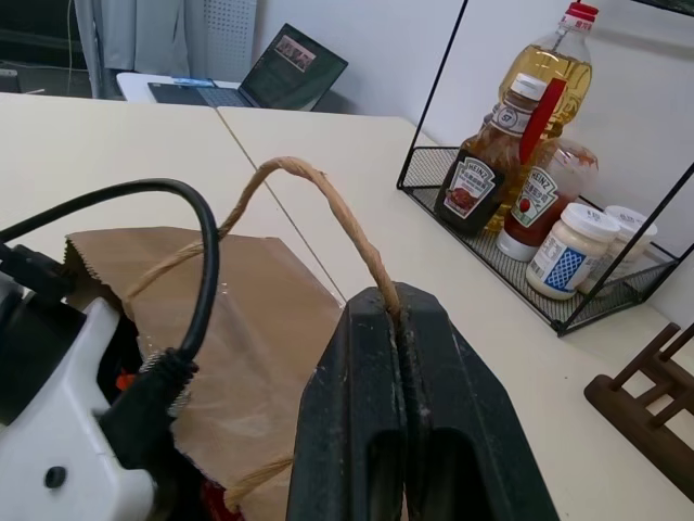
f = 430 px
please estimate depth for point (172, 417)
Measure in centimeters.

Estimated at 12.8 centimeters.

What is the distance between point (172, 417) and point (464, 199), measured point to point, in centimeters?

My estimate is 45.5 centimeters.

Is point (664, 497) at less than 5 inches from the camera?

No

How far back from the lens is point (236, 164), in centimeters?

It's about 53.9 centimeters away.

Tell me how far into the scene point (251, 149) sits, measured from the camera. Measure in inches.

Around 22.9 inches.

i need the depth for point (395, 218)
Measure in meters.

Around 0.533 meters.

